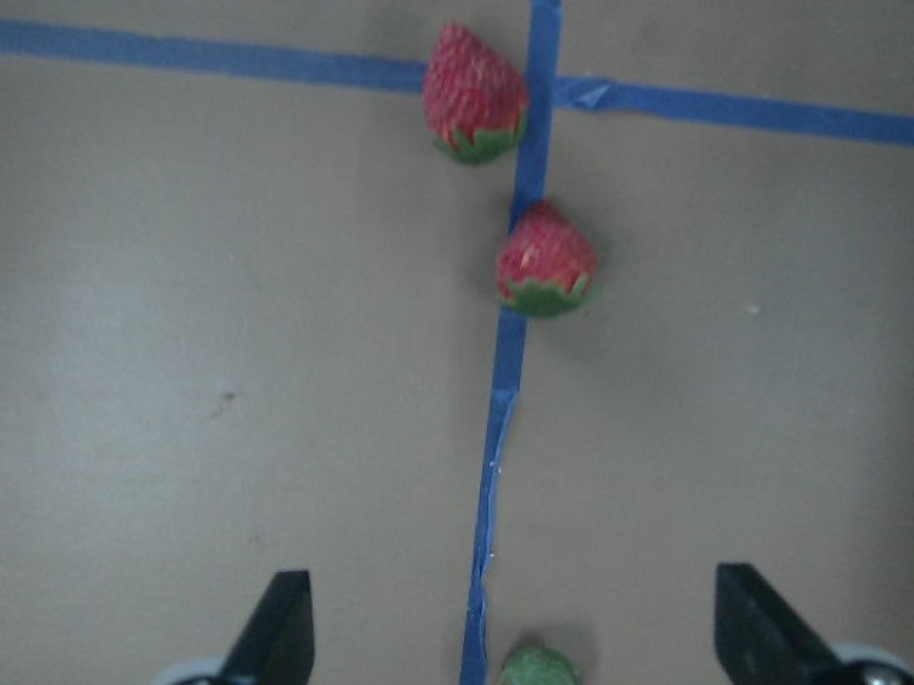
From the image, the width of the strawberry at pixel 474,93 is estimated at 3.3cm.
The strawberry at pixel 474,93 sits 18.5cm from the camera.
